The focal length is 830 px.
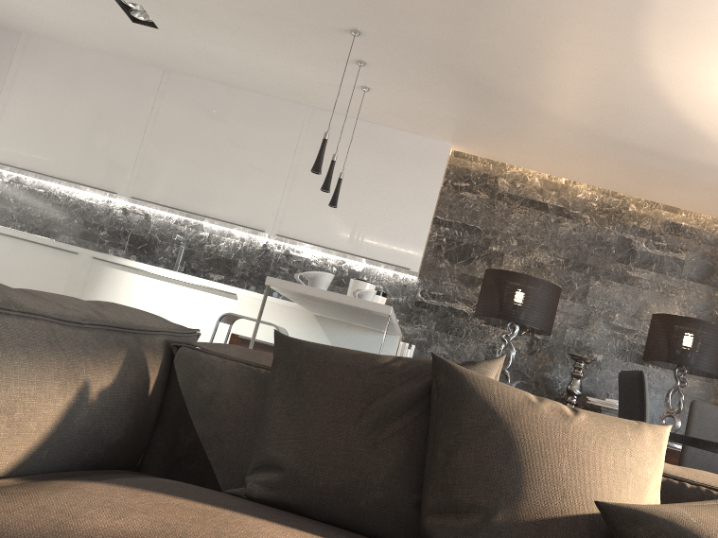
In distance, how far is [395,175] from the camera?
6337 millimetres

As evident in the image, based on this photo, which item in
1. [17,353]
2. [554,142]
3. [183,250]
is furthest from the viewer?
[183,250]

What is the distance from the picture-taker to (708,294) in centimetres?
640

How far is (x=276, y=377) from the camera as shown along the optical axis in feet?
5.39

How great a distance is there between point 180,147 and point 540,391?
132 inches

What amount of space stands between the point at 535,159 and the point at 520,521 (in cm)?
508

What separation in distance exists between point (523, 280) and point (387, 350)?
110 cm

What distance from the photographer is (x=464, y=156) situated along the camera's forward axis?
263 inches

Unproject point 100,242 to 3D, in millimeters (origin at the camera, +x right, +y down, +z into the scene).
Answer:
(-2012, -208, 6763)

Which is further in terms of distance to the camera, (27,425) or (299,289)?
(299,289)

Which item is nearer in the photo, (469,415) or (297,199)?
(469,415)

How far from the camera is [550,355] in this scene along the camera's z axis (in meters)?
6.43

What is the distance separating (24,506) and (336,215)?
524cm

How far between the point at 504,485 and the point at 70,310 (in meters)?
0.84

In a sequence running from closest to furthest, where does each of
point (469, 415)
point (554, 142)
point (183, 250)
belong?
point (469, 415) → point (554, 142) → point (183, 250)

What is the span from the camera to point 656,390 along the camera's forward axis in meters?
6.33

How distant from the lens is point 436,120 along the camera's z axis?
5892 millimetres

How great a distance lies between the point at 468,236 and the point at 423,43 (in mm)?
2291

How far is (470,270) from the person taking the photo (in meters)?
6.56

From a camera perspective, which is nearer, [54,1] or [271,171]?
[54,1]

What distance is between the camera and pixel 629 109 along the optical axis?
4.66 meters

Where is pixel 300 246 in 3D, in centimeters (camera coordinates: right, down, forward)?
(-45, -18, 658)

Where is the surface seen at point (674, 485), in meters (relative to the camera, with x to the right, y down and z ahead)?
(0.60, 0.41, 1.54)
